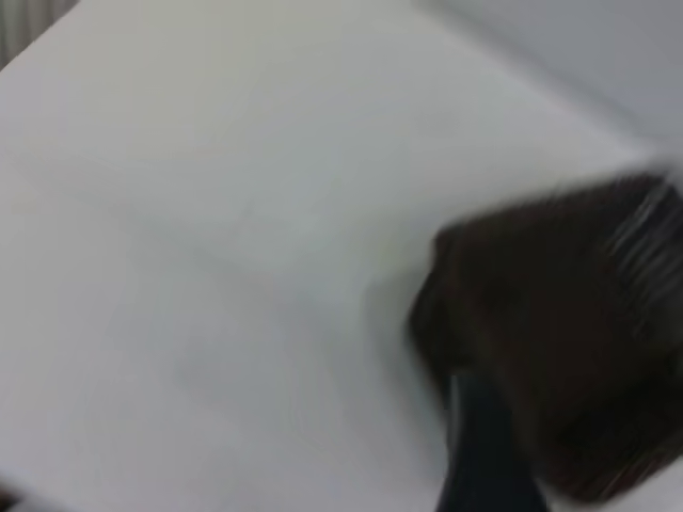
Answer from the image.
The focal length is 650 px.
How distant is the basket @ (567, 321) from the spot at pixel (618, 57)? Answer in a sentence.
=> In the real scene, the spot at pixel (618, 57) and the basket @ (567, 321) are separated by 33.0 cm, point to point.
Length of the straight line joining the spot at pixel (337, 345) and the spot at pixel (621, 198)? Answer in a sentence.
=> The 3D distance between the spot at pixel (337, 345) and the spot at pixel (621, 198) comes to 24.7 cm.
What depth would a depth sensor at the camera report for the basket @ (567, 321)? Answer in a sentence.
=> The range from the camera to the basket @ (567, 321) is 57.6 cm.
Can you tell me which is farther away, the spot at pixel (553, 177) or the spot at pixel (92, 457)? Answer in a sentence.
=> As for the spot at pixel (553, 177) and the spot at pixel (92, 457), the farther away is the spot at pixel (553, 177).
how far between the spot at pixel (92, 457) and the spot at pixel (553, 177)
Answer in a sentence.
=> A string stretched from the spot at pixel (92, 457) to the spot at pixel (553, 177) would measure 50.9 cm.
